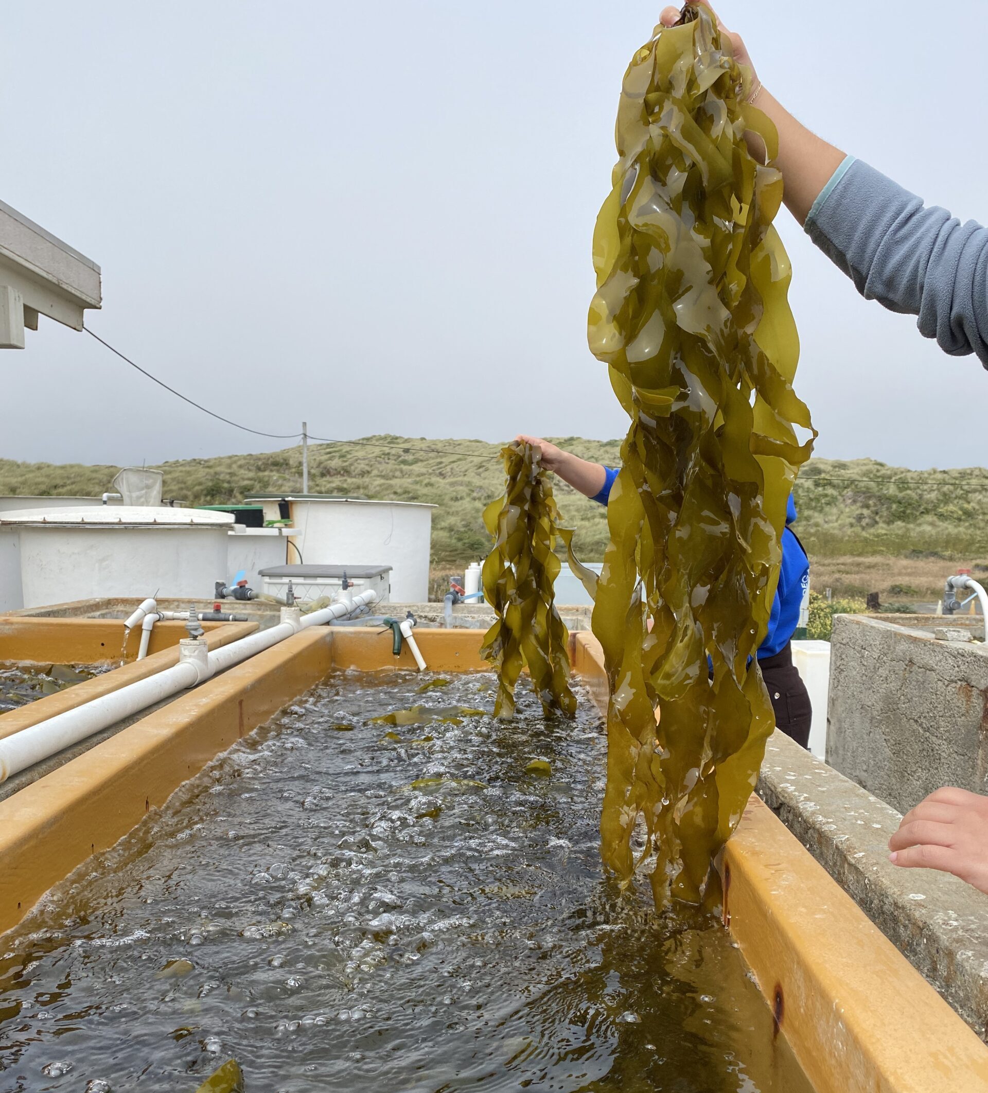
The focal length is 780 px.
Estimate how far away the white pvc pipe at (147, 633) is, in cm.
385.5
